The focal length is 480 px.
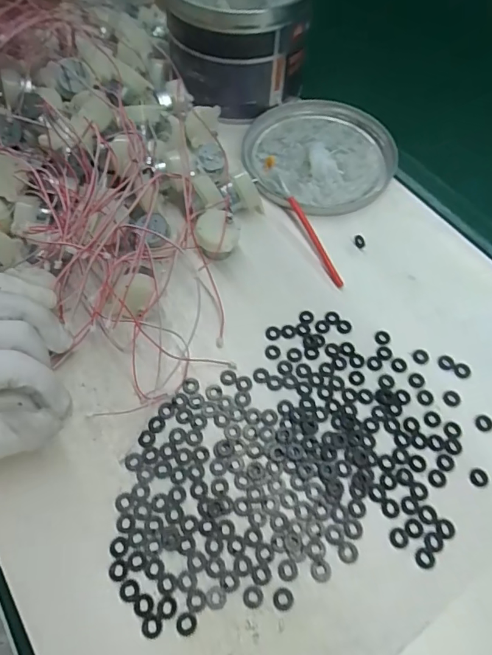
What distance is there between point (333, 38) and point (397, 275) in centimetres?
69.8

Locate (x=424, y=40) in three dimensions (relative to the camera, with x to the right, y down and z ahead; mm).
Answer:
(387, -626, 1005)

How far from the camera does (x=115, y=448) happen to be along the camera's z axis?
290 mm

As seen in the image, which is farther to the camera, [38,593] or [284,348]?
[284,348]

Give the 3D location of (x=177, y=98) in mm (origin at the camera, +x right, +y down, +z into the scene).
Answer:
(-61, -203, 406)

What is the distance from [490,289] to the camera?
355 millimetres

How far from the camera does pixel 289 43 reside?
1.259 ft

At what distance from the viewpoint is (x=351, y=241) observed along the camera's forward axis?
370 mm

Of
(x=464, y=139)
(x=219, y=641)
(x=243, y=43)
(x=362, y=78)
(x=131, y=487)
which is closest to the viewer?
(x=219, y=641)

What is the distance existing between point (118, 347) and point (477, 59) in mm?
1105

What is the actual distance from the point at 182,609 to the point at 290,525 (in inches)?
2.76

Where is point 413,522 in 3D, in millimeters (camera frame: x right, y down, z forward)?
(94, 109, 279)

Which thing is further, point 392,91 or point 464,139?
point 464,139

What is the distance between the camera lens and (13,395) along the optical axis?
0.27m

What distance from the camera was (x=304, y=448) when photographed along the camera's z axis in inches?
11.57

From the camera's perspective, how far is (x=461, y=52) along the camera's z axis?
1020 mm

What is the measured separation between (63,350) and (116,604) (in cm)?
14.7

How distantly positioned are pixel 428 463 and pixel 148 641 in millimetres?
181

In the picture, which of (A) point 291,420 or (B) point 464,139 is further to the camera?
(B) point 464,139

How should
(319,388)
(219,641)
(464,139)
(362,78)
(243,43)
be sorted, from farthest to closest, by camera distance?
(464,139), (362,78), (243,43), (319,388), (219,641)

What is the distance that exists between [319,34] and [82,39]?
58.4 cm

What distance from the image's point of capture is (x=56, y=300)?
0.31m

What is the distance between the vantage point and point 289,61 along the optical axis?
0.40 metres
